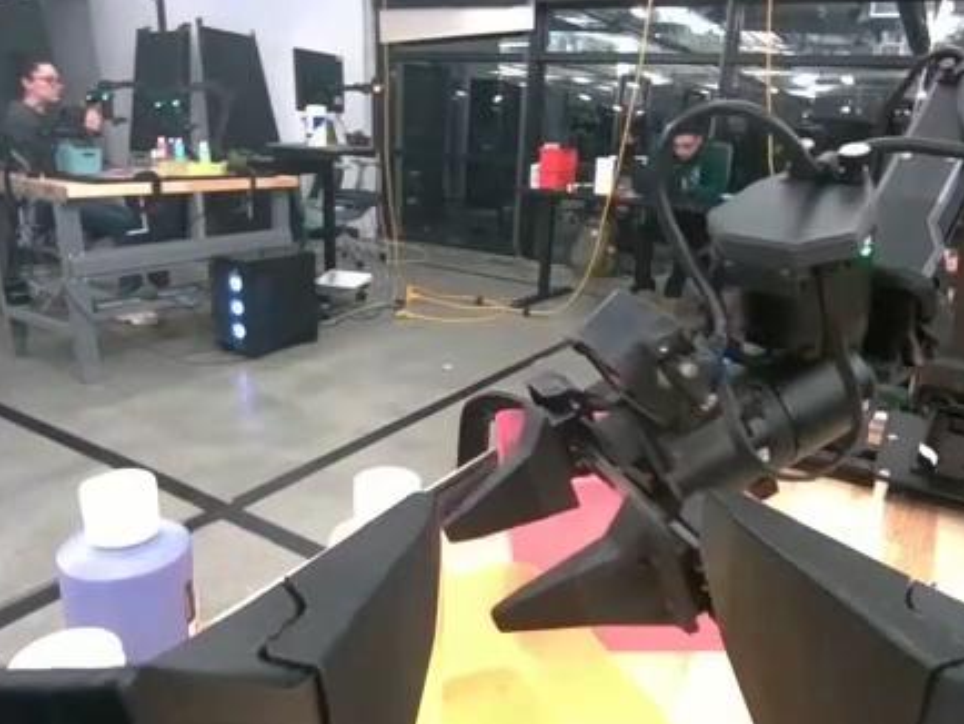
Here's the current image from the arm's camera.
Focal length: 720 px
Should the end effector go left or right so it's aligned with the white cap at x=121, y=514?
left
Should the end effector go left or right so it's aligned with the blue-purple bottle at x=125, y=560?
left
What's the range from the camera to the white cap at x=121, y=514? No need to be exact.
28 centimetres
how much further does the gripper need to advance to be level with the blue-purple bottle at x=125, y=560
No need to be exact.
14 centimetres
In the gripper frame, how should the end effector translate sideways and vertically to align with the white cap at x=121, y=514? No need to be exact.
left by 17 centimetres and down by 8 centimetres
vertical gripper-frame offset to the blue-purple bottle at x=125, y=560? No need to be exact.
down by 10 centimetres
